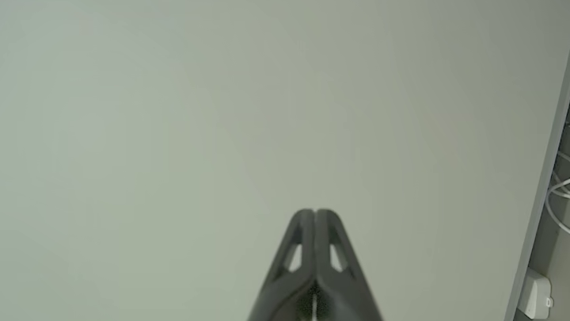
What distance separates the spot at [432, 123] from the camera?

643 mm.

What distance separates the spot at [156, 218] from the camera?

734 mm.

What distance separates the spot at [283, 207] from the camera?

710 mm.

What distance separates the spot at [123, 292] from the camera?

798 mm.

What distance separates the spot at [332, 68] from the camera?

623 mm.

